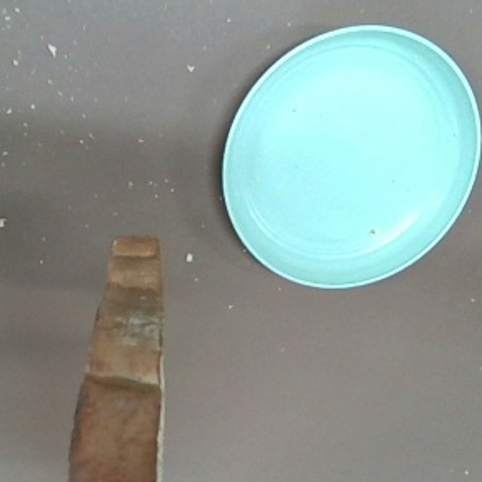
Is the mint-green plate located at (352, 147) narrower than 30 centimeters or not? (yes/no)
yes
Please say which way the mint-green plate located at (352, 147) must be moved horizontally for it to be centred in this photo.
left
